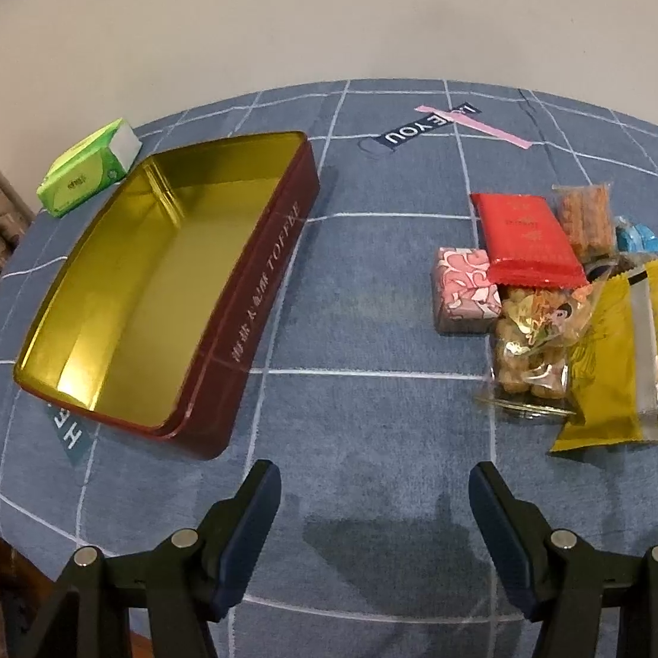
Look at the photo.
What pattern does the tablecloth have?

The tablecloth is blue with a grid of thin white lines.

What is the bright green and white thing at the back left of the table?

A pack of tissues

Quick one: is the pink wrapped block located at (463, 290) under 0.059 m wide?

yes

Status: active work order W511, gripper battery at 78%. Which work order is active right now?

The active work order is W511.

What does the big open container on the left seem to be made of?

It seems to be made of metal, with a shiny gold-coloured inside.

